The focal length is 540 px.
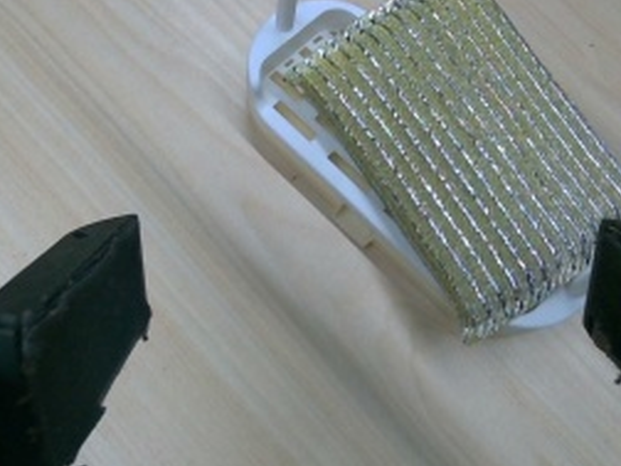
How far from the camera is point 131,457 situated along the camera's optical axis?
0.652 ft

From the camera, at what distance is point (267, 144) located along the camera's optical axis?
23.6 centimetres

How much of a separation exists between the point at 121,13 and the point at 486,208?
0.186m

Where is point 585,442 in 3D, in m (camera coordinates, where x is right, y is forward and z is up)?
(0.111, 0.217, -0.084)

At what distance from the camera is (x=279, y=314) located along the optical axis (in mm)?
218

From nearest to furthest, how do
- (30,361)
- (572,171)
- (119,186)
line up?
(30,361), (572,171), (119,186)

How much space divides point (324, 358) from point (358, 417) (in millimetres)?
26

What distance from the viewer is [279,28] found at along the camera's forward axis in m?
0.218

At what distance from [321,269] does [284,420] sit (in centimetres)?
6.0

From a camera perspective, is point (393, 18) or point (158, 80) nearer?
point (393, 18)

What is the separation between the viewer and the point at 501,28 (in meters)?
0.213

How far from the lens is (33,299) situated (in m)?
0.067

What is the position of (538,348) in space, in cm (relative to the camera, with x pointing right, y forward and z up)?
(9.6, 22.5, -4.8)

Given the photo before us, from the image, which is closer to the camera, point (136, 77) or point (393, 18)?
point (393, 18)

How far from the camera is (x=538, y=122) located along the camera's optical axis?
0.678 ft

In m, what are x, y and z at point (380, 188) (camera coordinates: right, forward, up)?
(0.027, 0.206, 0.017)

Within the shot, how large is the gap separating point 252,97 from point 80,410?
0.542 ft

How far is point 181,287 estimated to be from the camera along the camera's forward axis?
0.709ft

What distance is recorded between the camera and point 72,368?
0.235 feet

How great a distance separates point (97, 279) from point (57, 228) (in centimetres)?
15.8

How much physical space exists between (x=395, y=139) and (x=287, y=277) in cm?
7.1

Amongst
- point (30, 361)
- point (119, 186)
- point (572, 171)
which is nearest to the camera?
point (30, 361)
